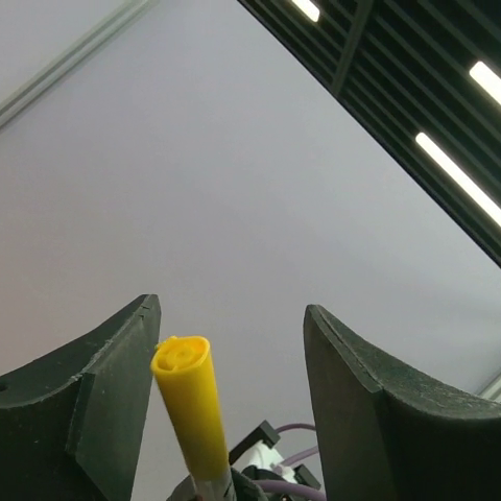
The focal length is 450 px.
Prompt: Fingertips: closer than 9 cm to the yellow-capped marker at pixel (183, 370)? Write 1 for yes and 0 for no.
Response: 1

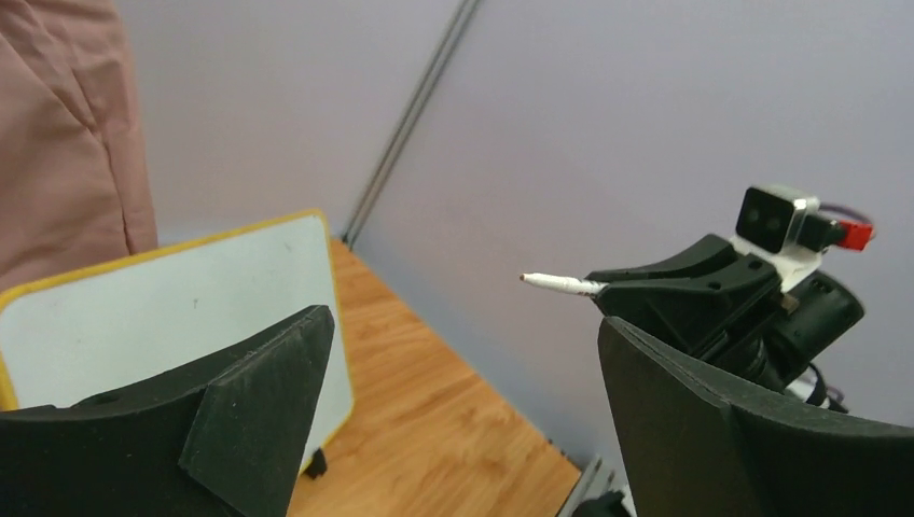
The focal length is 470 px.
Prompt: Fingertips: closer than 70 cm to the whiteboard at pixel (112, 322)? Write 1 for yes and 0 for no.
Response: 1

